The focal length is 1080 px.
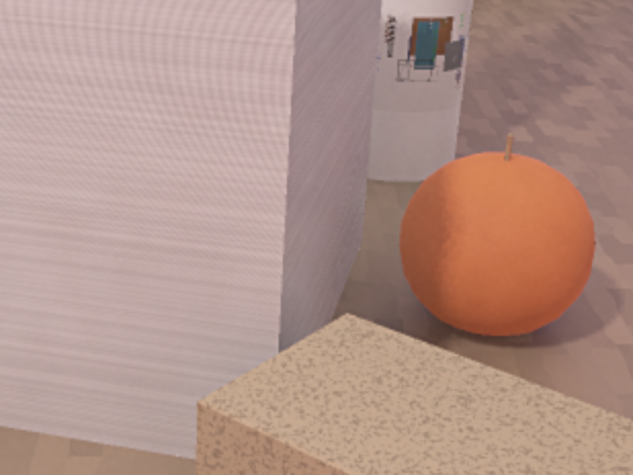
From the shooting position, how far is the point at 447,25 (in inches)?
22.98

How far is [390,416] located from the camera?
0.288 m

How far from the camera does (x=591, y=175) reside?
2.098 feet

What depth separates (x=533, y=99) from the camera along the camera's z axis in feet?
2.588

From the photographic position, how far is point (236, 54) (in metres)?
0.297

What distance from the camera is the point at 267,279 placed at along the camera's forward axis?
1.052ft
